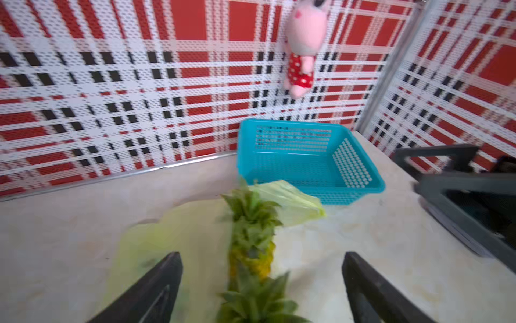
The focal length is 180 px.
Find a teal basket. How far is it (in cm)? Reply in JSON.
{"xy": [309, 154], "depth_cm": 63.7}
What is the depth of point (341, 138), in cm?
59.8
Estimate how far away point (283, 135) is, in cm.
59.9
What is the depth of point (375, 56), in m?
0.620
